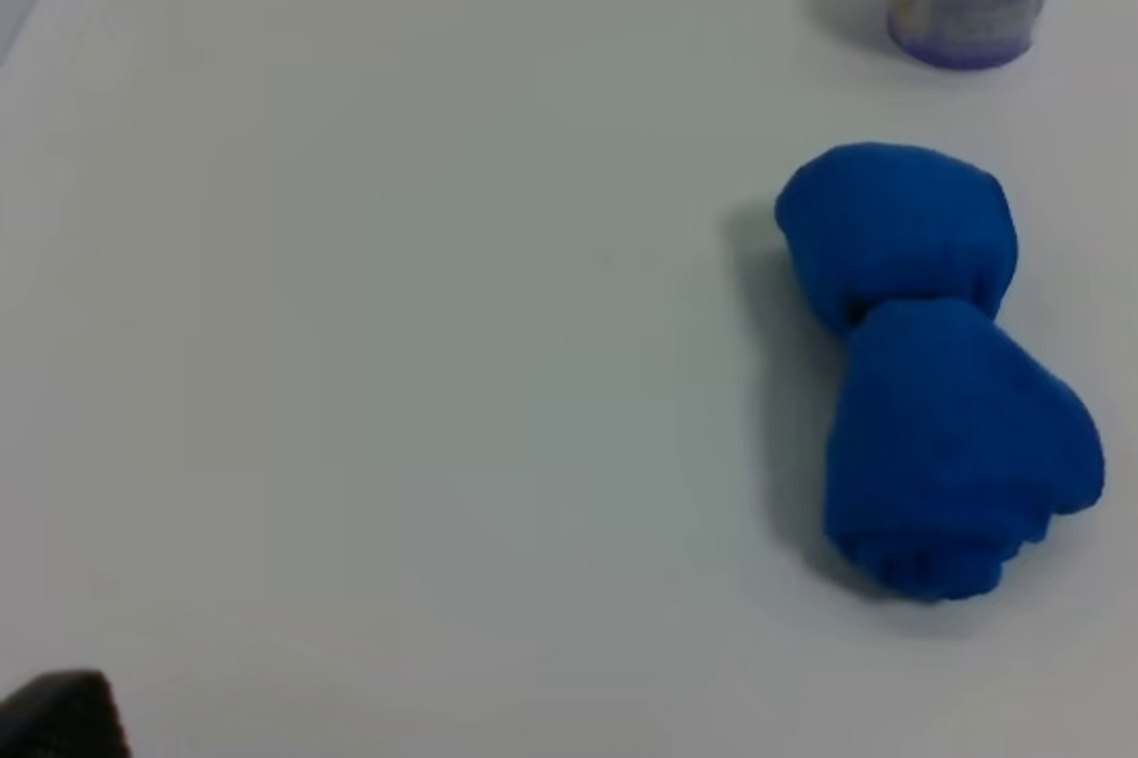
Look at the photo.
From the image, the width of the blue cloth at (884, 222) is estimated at seven centimetres.
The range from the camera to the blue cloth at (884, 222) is forty-two centimetres.
